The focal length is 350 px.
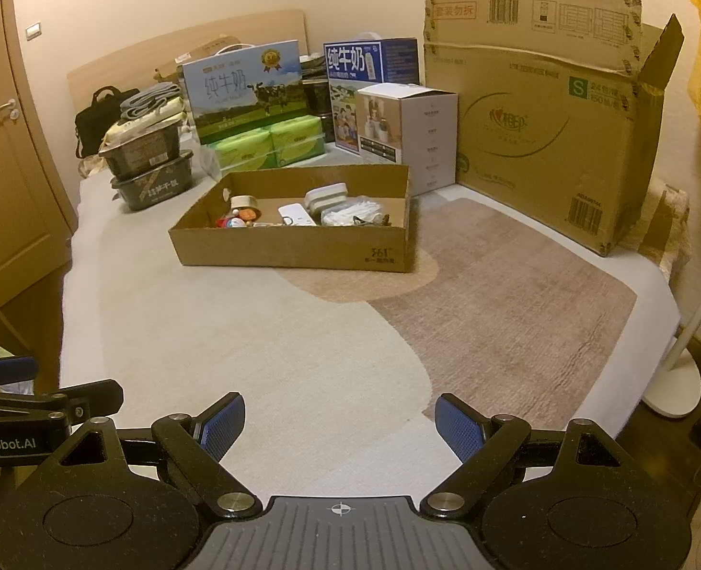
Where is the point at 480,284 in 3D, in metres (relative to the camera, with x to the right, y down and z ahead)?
(0.158, -0.003, 0.418)

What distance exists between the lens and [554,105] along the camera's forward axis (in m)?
0.40

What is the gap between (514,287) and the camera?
1.343 ft

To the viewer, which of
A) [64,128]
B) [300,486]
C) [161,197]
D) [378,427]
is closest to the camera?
[300,486]

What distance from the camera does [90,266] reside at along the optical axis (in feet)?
1.81

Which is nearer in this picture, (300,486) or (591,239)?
(300,486)

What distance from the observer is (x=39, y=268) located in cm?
142.9

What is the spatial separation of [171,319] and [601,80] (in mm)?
637

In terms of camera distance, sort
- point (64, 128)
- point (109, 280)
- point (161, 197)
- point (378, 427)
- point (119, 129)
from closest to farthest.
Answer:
point (378, 427)
point (109, 280)
point (161, 197)
point (119, 129)
point (64, 128)

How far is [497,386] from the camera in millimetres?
305

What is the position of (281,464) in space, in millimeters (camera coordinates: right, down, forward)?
(-56, 146, 263)

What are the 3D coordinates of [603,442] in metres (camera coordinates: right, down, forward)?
(0.064, 0.038, 0.066)

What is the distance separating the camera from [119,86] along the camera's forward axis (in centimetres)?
125.3

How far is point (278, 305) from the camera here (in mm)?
417

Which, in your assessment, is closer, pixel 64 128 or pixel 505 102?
pixel 505 102

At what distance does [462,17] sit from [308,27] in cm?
164.9

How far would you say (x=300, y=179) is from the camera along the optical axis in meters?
0.61

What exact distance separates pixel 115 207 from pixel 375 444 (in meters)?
0.86

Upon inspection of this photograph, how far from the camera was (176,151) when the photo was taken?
2.340 feet

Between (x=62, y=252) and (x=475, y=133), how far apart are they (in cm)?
202.1

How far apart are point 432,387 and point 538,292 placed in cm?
19.8

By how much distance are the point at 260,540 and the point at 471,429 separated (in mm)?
70

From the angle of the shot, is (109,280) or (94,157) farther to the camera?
(94,157)
